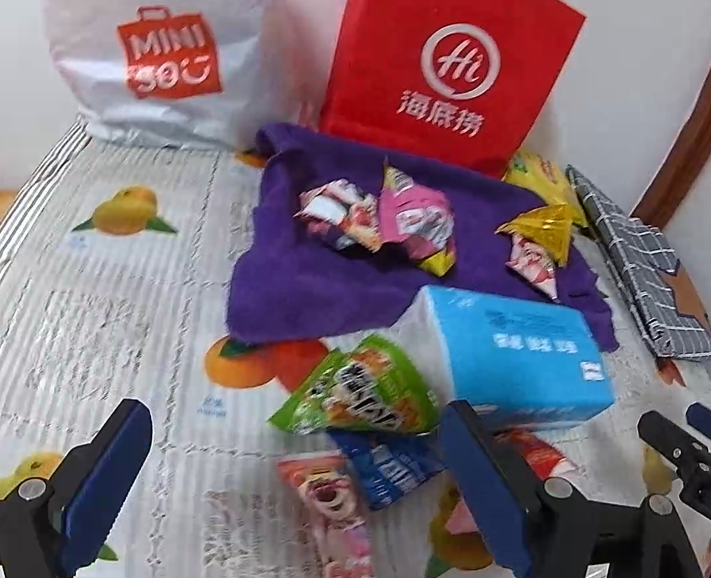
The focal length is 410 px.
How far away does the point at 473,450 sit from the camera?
0.09 metres

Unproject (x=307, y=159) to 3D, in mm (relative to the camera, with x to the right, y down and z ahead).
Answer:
(-43, -123, 370)

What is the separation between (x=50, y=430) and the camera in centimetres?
16.5

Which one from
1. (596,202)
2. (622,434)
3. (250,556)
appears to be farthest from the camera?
(596,202)

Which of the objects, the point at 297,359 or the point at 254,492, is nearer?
the point at 254,492

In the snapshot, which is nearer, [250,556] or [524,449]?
[250,556]

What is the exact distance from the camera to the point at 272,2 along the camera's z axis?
0.28m

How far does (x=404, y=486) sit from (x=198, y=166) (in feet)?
1.07

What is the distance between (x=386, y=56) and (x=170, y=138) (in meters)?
0.23

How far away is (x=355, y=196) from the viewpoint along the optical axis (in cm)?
28.6

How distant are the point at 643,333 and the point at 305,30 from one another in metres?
0.55

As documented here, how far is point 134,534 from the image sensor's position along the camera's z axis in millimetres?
149

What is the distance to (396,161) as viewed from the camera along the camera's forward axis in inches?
16.47

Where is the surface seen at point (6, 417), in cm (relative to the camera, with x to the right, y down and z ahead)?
(-19.3, 7.3, 15.6)

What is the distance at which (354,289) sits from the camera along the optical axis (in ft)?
0.85

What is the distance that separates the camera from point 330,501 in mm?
178

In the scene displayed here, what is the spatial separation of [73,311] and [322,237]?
0.600ft
